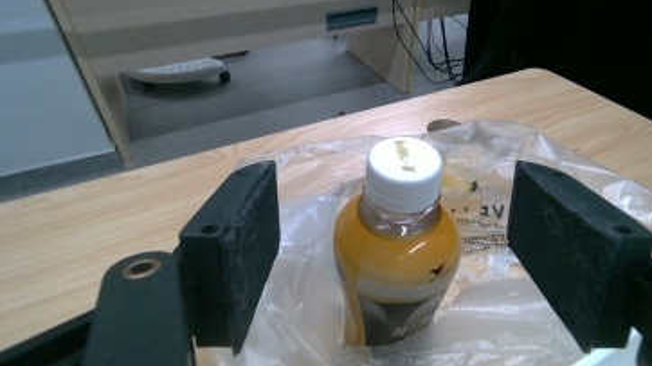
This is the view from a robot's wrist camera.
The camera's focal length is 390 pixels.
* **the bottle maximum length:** 3 in
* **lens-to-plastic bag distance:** 7 in
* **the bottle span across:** 2 in
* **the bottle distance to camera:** 6 in
